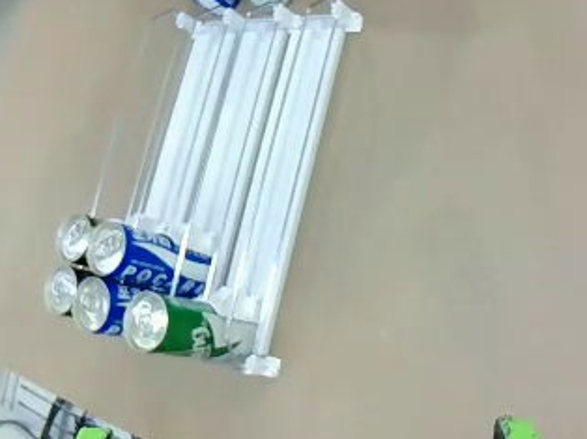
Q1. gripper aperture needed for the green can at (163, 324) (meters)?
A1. I'd estimate 0.045 m.

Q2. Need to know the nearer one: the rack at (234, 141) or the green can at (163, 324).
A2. It looks like the green can is nearer.

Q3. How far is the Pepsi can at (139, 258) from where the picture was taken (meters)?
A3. Roughly 0.607 m from the viewpoint.

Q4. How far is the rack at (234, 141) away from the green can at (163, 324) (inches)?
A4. 10.0 in

